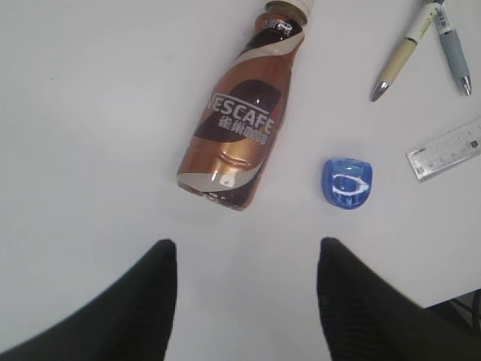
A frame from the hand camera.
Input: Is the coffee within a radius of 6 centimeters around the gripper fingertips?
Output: No
